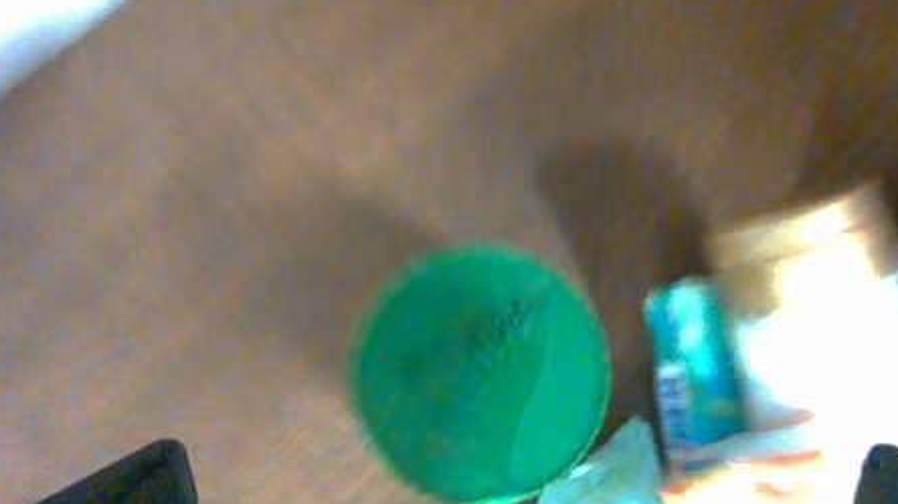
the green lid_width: 2.6 inches
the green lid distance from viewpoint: 6.9 inches
